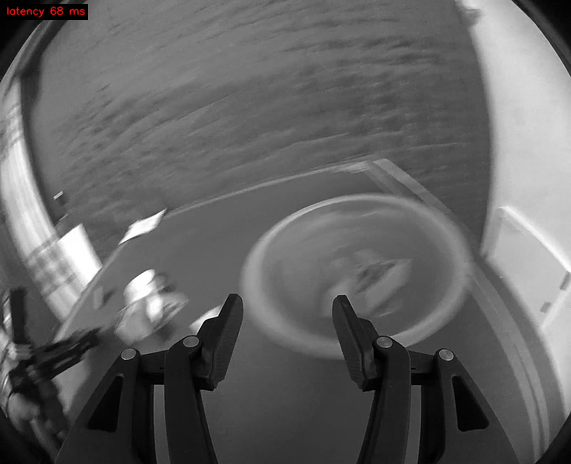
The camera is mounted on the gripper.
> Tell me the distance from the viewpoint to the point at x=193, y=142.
Around 521mm.
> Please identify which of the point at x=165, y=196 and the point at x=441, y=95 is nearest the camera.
It's the point at x=441, y=95.
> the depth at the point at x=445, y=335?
Estimated at 137mm.
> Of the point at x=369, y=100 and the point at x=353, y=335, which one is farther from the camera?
The more distant is the point at x=369, y=100.
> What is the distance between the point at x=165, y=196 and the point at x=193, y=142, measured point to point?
About 199mm, straight-line.
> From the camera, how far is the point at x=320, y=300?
Looks like 211mm.
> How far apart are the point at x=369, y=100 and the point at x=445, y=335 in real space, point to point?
Estimated: 535mm.
